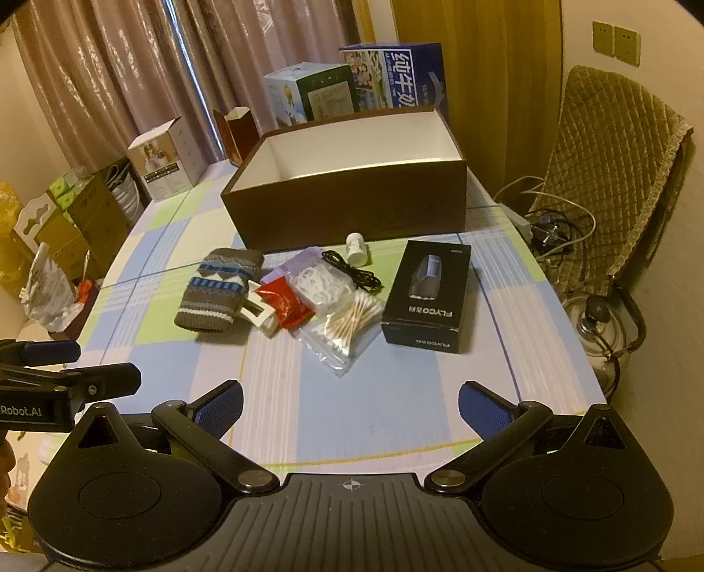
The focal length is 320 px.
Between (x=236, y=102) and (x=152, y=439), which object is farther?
(x=236, y=102)

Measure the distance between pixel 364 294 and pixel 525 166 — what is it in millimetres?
880

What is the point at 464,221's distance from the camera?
43.6cm

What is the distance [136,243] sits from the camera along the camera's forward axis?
0.643m

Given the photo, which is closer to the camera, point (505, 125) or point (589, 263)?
point (589, 263)

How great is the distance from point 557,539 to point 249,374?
364mm

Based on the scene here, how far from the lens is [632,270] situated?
1.968ft

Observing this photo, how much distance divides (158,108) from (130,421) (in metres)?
1.822

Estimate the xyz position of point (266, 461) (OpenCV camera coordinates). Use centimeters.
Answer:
(-8.3, 15.5, 29.0)

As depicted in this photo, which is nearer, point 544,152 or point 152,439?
point 152,439

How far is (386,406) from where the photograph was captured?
307 millimetres

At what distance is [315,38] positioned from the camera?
46.47 inches

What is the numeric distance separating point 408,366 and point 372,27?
3.631 ft

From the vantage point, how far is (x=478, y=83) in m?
0.700

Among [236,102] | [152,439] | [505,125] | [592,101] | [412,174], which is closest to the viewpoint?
[152,439]

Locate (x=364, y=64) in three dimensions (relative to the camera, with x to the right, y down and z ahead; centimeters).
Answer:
(3.0, -57.3, 63.8)

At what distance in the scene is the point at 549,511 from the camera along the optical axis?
41 mm

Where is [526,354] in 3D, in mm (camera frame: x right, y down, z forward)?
(182, 54, 307)

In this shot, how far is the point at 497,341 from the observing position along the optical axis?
326mm

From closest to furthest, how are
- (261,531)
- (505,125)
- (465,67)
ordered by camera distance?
(261,531) < (465,67) < (505,125)

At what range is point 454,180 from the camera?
0.386 m

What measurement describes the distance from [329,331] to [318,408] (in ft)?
0.283

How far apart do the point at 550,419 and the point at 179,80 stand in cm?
181.0
